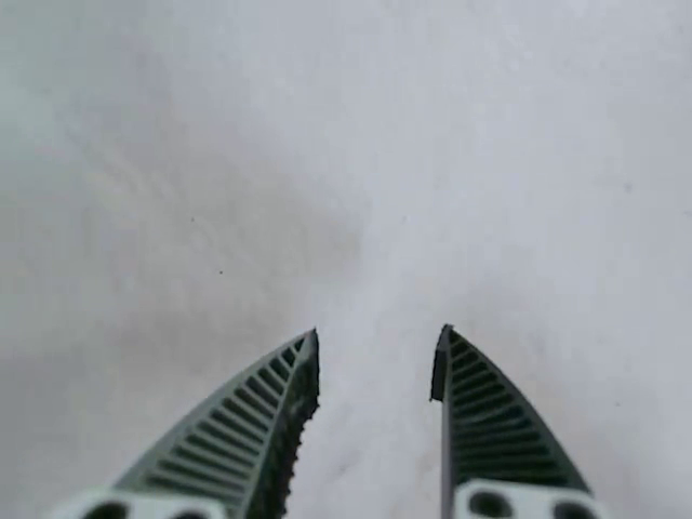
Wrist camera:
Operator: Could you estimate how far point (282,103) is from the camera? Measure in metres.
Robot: ~0.171 metres
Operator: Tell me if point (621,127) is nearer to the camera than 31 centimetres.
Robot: Yes
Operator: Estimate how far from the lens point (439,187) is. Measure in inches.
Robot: ~7.0 inches
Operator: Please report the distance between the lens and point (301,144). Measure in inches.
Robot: ~6.7 inches
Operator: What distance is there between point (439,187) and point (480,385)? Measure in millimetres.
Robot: ~91 millimetres
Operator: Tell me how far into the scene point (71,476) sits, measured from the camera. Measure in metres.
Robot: ~0.137 metres
